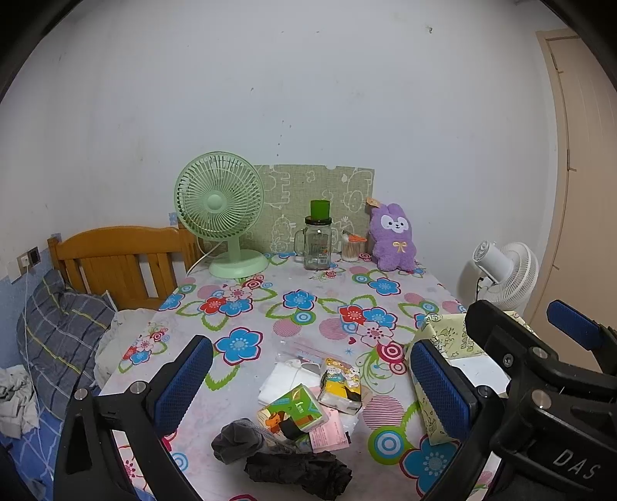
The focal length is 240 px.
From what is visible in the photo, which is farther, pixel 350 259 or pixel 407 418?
pixel 350 259

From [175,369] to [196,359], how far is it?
14 mm

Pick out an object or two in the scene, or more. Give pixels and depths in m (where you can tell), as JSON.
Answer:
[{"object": "cotton-swab tub", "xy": [353, 248], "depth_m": 0.699}, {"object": "green lid", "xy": [319, 209], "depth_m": 0.598}, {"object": "green tissue pack", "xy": [295, 410], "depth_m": 0.223}, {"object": "yellow cartoon tissue pack", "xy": [341, 381], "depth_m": 0.253}, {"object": "empty yellow cartoon box", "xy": [443, 335]}, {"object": "purple plush bunny", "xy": [393, 239], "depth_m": 0.646}]

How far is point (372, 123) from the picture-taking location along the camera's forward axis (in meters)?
0.62

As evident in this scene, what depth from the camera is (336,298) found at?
517mm

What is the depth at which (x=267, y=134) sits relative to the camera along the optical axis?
0.62m

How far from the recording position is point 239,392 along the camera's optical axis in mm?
287

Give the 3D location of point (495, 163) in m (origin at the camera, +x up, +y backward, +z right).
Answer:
(0.425, -0.664, 0.740)

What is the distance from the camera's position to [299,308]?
1.587 feet

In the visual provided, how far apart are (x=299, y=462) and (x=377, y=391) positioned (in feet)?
0.53

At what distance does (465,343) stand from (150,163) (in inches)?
37.83

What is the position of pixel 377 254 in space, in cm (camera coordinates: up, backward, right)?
(4.5, -67.0, 19.2)

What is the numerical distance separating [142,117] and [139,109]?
38mm

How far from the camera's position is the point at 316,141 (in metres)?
0.64

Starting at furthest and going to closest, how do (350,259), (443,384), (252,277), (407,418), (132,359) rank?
(350,259) > (252,277) > (132,359) > (407,418) > (443,384)

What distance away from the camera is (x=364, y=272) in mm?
641

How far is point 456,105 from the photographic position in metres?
0.58

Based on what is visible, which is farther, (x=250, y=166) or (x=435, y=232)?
(x=435, y=232)
